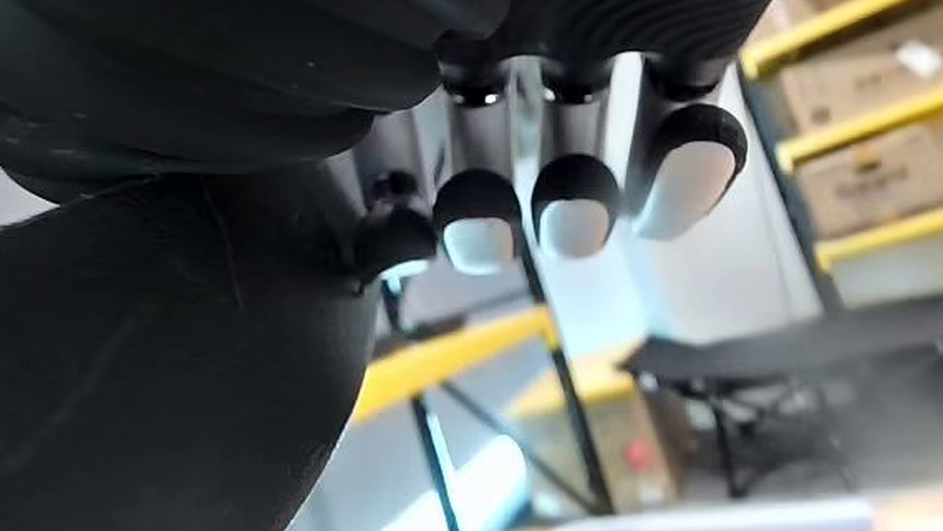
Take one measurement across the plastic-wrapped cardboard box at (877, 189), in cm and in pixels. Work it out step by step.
Physical size ≈ 19.4 cm
Opposite edges: (861, 141), (888, 221)
Size in the image = √((888 − 861)² + (221 − 141)²) = 84 px
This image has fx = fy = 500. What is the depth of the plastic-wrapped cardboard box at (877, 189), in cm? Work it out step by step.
Distance = focal length × physical size / size in the image = 500 × 19.4 / 84 = 115.5 cm
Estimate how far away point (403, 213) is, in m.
0.112
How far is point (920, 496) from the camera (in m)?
0.333
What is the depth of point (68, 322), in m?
0.066
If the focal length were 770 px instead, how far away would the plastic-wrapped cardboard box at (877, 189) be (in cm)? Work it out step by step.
Distance = focal length × physical size / size in the image = 770 × 19.4 / 84 = 177.8 cm
